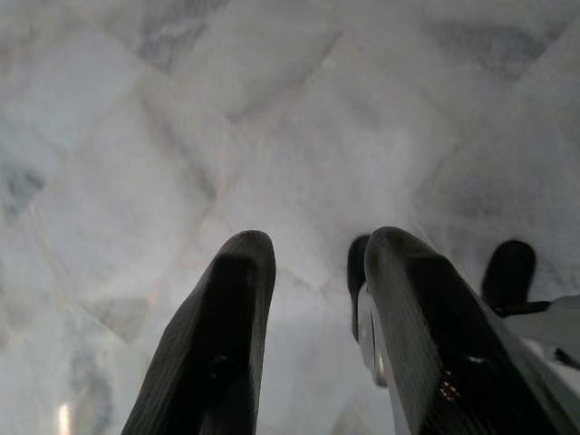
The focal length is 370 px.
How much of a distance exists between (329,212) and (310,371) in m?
0.299

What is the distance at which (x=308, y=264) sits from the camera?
677 mm

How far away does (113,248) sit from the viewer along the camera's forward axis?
0.717m

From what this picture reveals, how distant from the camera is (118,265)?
0.718m

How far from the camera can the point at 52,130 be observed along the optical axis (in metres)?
0.745

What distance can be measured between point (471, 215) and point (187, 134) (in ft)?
1.756

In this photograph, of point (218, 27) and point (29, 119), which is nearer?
point (218, 27)

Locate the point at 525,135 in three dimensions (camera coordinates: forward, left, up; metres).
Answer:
(0.630, -0.401, 0.140)

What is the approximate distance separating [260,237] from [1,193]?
0.869 metres

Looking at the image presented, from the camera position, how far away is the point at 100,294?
0.726m

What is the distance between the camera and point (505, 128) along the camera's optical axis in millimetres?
632

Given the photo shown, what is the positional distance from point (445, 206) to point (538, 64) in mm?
285

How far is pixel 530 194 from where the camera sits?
24.94 inches

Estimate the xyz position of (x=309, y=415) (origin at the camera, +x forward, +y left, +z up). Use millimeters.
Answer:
(695, -32, -377)

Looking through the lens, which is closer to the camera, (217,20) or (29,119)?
(217,20)

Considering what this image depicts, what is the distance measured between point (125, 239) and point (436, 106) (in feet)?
2.056

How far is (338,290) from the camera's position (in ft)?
2.210

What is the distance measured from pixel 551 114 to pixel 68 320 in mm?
980

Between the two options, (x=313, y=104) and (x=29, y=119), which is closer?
(x=313, y=104)

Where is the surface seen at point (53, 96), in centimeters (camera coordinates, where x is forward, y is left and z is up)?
(75.3, 49.3, 24.8)

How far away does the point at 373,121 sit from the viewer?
652 millimetres
